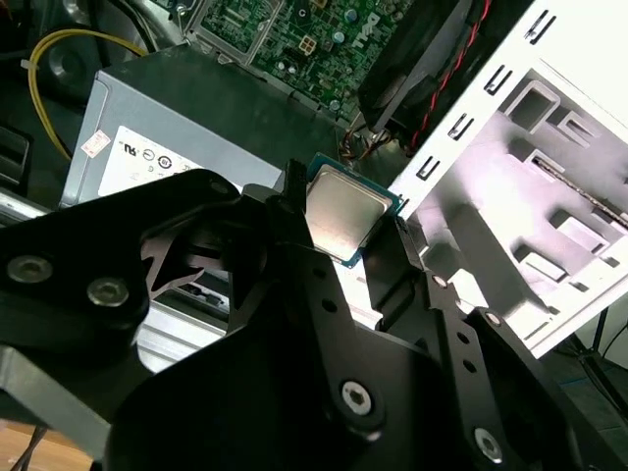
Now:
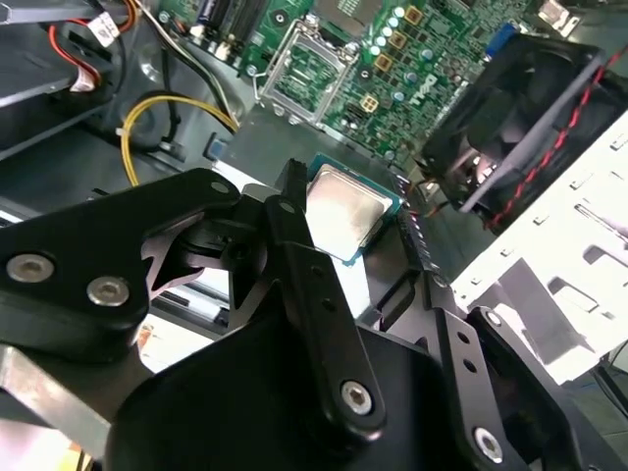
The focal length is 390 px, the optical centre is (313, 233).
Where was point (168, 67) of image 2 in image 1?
[95, 8]
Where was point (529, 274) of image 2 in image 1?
[487, 233]
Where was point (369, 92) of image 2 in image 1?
[308, 34]
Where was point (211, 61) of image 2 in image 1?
[140, 1]
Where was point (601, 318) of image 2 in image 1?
[573, 290]
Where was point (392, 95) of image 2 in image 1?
[332, 37]
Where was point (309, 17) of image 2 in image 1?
out of view
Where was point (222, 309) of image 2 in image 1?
hidden
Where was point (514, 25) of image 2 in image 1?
out of view
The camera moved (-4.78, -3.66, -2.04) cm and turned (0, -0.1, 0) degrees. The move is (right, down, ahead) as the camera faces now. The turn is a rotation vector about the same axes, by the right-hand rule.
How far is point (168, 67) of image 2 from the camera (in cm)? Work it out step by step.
Same point in image 1: (95, 8)
Lens distortion: small
With the camera's turn undone = (95, 8) rotated by (0, 0.1, 0) degrees = (96, 8)
Shift in x = 96 - 168 = -72 px
Pixels from centre = 96 - 313 = -217 px
Depth = (focal length * move right - pixels from centre * move ahead) / shift = (390 * (-4.78) - (-217) * (-2.04)) / (-72) = (-1864.2 - 442.68) / (-72) = -2306.88 / (-72) = 32.0 cm
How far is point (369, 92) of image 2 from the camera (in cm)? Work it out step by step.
Same point in image 1: (308, 34)
Lens distortion: small
With the camera's turn undone = (308, 34) rotated by (0, 0.1, 0) degrees = (309, 34)
Shift in x = 309 - 369 = -60 px
Pixels from centre = 309 - 313 = -4 px
Depth = (focal length * move right - pixels from centre * move ahead) / shift = (390 * (-4.78) - (-4) * (-2.04)) / (-60) = (-1864.2 - 8.16) / (-60) = -1872.36 / (-60) = 31.2 cm
